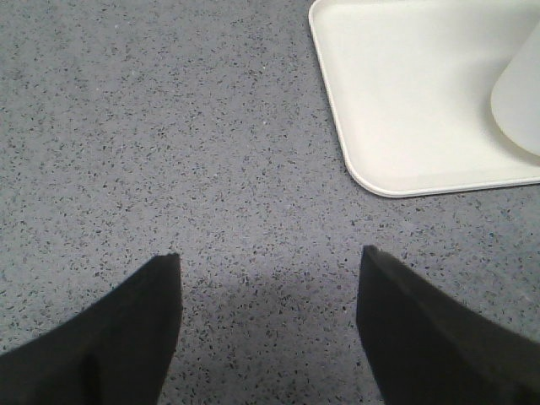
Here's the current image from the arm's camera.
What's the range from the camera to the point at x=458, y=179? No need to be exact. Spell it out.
thirty-two centimetres

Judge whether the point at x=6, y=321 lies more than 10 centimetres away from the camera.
yep

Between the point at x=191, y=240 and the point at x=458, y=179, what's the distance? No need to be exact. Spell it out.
twenty centimetres

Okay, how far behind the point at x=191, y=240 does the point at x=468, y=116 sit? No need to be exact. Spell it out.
six centimetres

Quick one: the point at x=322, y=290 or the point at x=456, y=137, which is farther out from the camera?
the point at x=456, y=137

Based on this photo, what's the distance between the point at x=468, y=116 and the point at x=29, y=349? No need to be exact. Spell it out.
thirty-six centimetres

